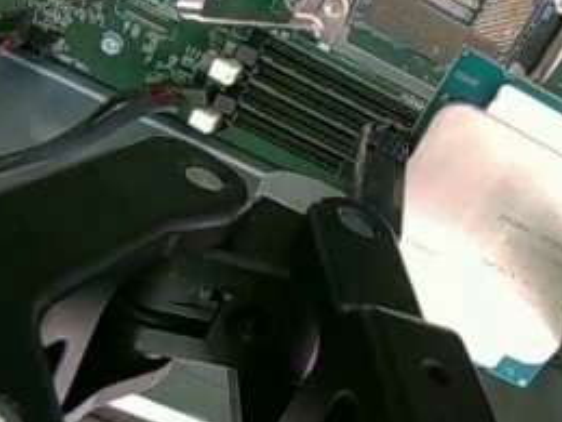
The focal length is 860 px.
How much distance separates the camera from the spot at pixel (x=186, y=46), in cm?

roughly 32.3 cm

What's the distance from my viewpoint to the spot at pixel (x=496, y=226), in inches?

roughly 5.7 in

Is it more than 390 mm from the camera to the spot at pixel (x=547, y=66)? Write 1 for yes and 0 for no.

0

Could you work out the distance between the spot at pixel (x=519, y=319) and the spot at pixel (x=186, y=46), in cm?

roughly 20.3 cm

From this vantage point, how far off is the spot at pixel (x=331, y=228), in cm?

roughly 11.2 cm

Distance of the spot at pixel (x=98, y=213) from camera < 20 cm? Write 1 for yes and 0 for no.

1

